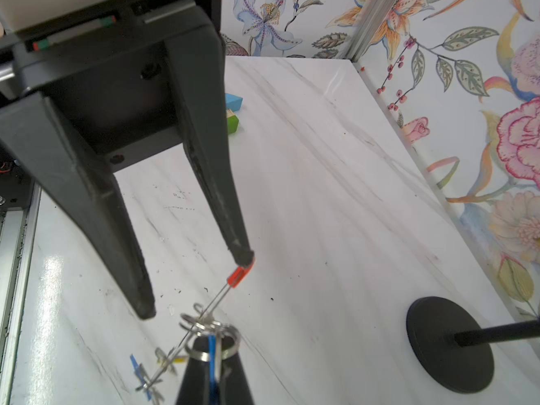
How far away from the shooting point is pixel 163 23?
9.1 centimetres

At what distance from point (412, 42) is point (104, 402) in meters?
0.840

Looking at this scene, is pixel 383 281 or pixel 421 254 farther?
pixel 421 254

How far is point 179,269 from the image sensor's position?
0.372m

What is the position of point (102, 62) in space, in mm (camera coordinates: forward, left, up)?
(82, 56, 44)

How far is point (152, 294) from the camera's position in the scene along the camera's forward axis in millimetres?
96

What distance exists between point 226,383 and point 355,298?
1.332 feet

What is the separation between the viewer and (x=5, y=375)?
25.1 centimetres

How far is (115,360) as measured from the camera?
0.973 feet

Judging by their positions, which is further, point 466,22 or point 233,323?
point 466,22

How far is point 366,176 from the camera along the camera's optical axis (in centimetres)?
58.3

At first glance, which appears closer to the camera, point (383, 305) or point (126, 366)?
point (126, 366)

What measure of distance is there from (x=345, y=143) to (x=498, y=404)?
0.427 m

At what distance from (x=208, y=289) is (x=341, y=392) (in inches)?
7.98

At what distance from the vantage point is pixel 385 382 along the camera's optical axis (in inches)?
15.82

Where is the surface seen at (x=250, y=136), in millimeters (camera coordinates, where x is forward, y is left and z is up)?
(538, 42, 122)

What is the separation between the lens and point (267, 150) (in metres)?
0.535

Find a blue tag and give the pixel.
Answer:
[212,347]
